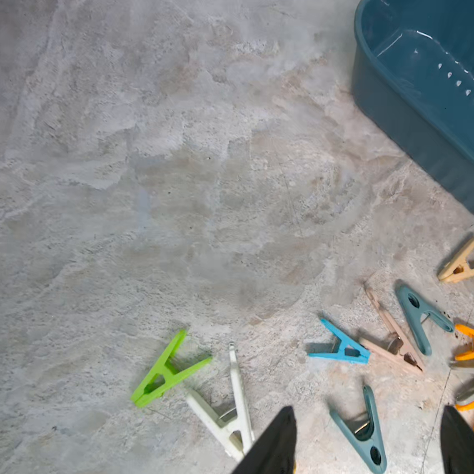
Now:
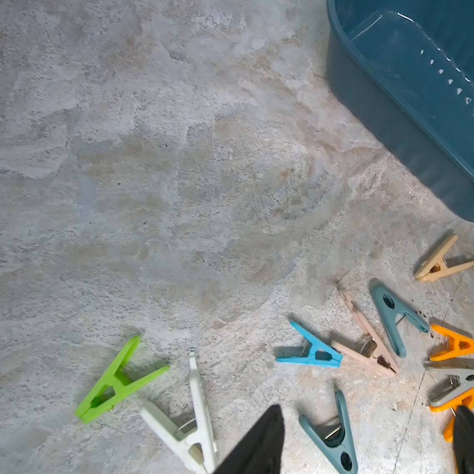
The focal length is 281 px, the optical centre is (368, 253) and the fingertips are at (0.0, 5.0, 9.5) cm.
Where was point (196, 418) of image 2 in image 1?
[236, 408]
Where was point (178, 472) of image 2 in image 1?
[219, 459]
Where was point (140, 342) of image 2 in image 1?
[186, 336]
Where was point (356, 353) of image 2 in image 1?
[383, 350]
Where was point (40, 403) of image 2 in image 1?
[101, 388]
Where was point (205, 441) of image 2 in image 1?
[244, 429]
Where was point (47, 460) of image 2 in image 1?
[106, 441]
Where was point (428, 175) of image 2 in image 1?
[449, 181]
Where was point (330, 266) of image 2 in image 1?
[357, 267]
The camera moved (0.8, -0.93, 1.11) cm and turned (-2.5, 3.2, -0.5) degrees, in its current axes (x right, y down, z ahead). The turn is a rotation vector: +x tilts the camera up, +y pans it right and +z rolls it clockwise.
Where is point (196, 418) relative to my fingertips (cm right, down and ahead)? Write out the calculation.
Match in image 1: (236, 408)
Lens distortion: small
Without the rotation = (236, 408) rotated by (2.5, -3.2, 0.5) degrees = (218, 395)
Disparity in y = 395 - 418 = -23 px
Pixels from centre = 395 - 253 = 142 px
Depth = (focal length · move down - pixels from centre · move ahead) / disparity = (281 · (-0.93) - 142 · 1.11) / (-23) = (-261.33 - 157.62) / (-23) = -418.95 / (-23) = 18.2 cm
Right of the camera ≈ -11.2 cm
Down from the camera ≈ 10.1 cm
From the fingertips = (right, down, depth) - fingertips = (-11.2, 10.1, 18.2) - (0.0, 5.0, 9.5) = (-11.2, 5.1, 8.7) cm
Would the fingertips close on that exact spot? no
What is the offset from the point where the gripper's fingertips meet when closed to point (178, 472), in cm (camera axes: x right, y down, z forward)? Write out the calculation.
Match in image 1: (219, 459)
Lens distortion: small
Without the rotation = (219, 459) rotated by (2.5, -3.2, 0.5) degrees = (201, 445)
Disparity in y = 445 - 472 = -27 px
Pixels from centre = 445 - 253 = 192 px
Depth = (focal length · move down - pixels from centre · move ahead) / disparity = (281 · (-0.93) - 192 · 1.11) / (-27) = (-261.33 - 213.12) / (-27) = -474.45 / (-27) = 17.6 cm
Right of the camera ≈ -12.0 cm
Down from the camera ≈ 13.0 cm
From the fingertips = (right, down, depth) - fingertips = (-12.0, 13.0, 17.6) - (0.0, 5.0, 9.5) = (-12.0, 8.0, 8.1) cm
Would the fingertips close on that exact spot? no
